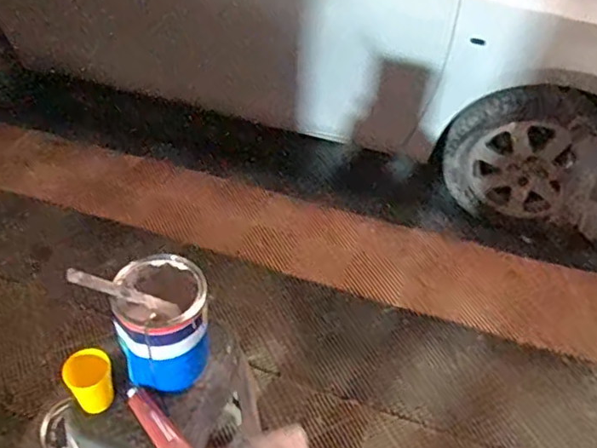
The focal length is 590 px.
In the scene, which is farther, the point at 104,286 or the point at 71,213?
the point at 71,213

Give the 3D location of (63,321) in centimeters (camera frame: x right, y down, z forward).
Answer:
(-76.2, 31.7, 188.3)

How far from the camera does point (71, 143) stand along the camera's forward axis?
7.683 feet

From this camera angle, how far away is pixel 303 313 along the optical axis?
2.044 metres

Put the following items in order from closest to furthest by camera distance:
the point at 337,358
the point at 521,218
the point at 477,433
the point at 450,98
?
1. the point at 477,433
2. the point at 337,358
3. the point at 450,98
4. the point at 521,218

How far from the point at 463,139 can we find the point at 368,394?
1.000 metres

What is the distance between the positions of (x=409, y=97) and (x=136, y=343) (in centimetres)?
154.9

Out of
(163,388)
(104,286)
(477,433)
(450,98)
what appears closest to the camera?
(104,286)

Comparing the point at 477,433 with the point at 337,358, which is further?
the point at 337,358

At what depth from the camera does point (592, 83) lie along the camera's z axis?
2007mm

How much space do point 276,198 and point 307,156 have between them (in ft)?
0.736

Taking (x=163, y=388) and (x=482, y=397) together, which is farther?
(x=482, y=397)

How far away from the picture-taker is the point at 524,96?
2.099 meters

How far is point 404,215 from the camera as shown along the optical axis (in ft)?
8.176

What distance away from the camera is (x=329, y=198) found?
251.8 cm

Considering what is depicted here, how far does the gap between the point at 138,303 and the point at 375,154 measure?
1.523m

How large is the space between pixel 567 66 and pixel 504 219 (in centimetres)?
64.4

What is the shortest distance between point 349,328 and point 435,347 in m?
0.286

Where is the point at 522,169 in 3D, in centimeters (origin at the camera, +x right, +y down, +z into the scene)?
(82.6, -20.1, 227.0)

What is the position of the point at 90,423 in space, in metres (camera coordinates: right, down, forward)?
(-0.379, 0.364, 1.067)

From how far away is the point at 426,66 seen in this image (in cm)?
212.6

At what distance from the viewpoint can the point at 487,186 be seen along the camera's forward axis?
2342 millimetres

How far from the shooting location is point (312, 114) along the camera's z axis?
7.896ft
